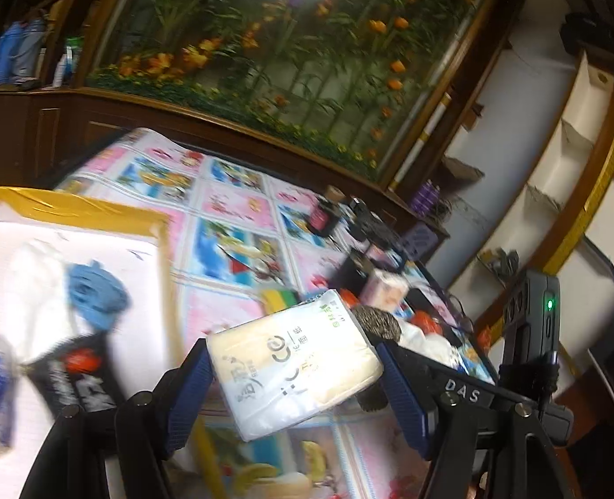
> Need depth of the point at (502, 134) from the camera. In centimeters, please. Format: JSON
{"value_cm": 145.9}
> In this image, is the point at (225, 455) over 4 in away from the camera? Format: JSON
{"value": true}
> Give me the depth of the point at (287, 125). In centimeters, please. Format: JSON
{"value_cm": 132.0}
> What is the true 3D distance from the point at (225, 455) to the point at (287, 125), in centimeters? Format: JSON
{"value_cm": 141.8}
